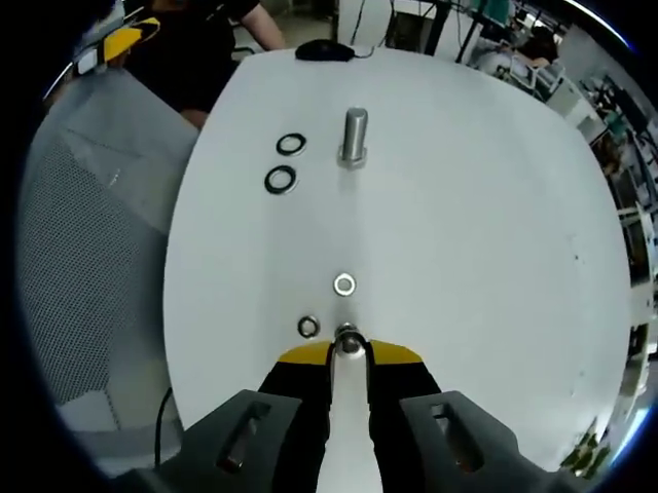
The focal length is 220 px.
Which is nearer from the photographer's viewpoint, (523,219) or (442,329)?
(442,329)

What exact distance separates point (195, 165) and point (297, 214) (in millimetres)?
164

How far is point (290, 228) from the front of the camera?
198mm

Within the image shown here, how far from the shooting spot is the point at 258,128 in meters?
0.235

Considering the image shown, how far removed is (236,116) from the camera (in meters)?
0.244

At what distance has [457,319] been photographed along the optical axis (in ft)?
0.584

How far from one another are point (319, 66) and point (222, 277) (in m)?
0.375

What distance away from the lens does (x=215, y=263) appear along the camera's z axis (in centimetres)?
18.7

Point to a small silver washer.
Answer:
(350,340)

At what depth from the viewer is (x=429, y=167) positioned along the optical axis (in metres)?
0.222

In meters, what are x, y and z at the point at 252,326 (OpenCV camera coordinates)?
(-0.078, 0.070, 0.173)

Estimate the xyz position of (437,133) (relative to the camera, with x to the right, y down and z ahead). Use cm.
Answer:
(13.0, -15.3, 24.1)

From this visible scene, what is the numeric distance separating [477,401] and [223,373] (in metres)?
0.262

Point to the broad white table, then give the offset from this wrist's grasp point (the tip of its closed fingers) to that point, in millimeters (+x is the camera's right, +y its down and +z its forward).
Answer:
(494, 257), offset (158, -44, 68)

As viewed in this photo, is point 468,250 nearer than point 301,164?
Yes

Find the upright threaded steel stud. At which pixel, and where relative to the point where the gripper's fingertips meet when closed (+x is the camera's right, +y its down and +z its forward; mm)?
[354, 138], offset (1, -155, 52)

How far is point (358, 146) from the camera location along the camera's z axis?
0.191m

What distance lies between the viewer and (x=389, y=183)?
0.214m

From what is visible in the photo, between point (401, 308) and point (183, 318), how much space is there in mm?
215

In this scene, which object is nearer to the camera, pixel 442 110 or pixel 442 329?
pixel 442 329
